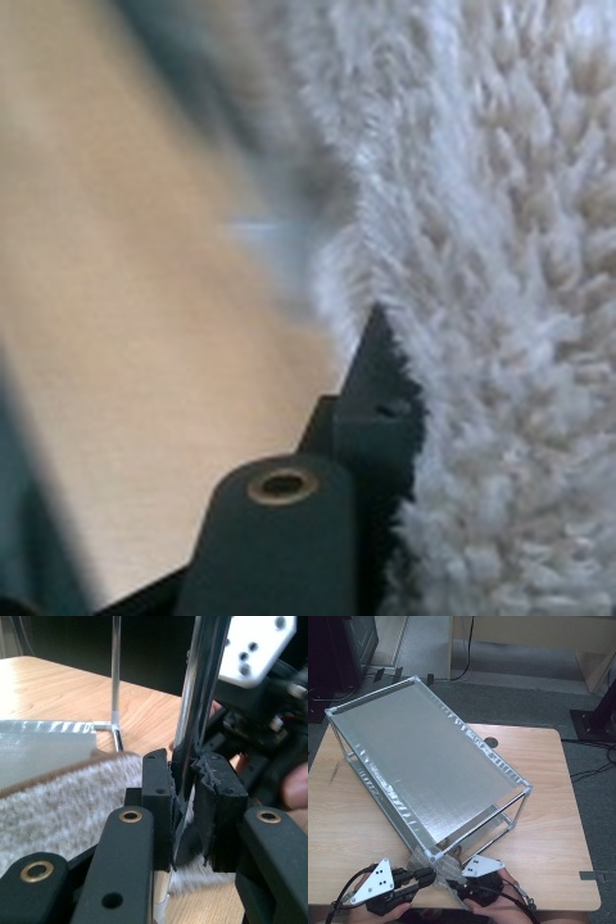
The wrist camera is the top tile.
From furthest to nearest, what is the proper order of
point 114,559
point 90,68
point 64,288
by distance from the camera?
point 90,68 → point 64,288 → point 114,559

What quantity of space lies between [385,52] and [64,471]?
8.8cm

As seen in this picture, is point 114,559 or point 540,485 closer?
point 540,485

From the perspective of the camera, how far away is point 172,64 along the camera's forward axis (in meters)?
0.176

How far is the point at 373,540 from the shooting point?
76mm

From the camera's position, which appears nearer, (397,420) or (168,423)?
(397,420)

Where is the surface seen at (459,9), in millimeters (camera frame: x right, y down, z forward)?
(13, -25, 69)

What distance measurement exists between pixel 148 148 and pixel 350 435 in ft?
0.339

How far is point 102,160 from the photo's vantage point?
167 mm

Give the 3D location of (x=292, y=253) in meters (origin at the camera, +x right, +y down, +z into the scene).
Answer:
(-0.002, -0.008, 0.134)

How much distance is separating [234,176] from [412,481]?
0.093 metres

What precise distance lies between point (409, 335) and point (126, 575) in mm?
70

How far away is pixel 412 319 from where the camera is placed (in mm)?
75

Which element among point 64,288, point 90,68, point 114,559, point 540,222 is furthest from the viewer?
point 90,68

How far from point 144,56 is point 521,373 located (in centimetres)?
13.3

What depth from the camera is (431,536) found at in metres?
0.071

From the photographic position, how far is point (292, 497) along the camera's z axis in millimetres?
71

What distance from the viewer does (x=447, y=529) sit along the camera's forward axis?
0.070m

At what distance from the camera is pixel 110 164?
0.166m

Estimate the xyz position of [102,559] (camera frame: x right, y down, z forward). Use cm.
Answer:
(-2.8, 3.5, 12.8)

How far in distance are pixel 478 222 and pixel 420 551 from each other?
0.029 m

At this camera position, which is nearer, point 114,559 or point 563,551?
point 563,551

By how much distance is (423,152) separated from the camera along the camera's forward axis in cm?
7.2
